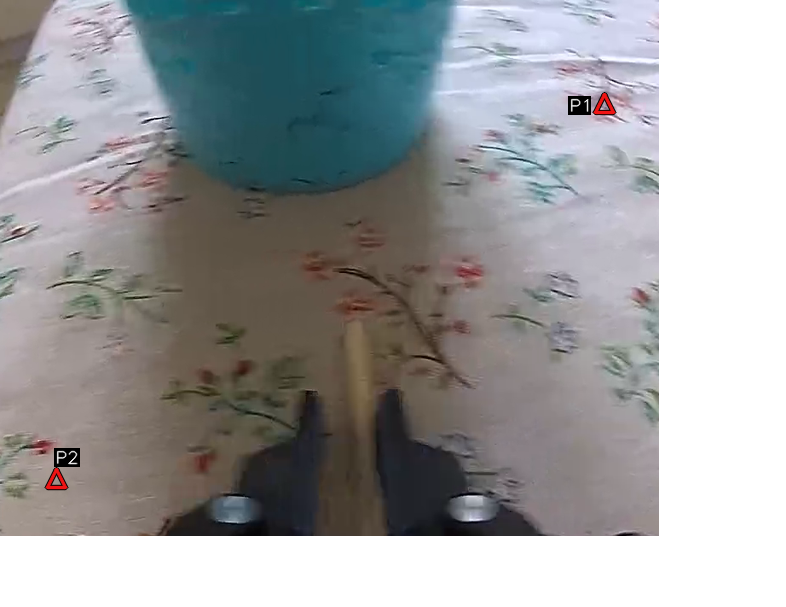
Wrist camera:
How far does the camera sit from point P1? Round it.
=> 20 cm
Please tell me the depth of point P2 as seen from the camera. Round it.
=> 12 cm
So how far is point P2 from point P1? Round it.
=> 25 cm
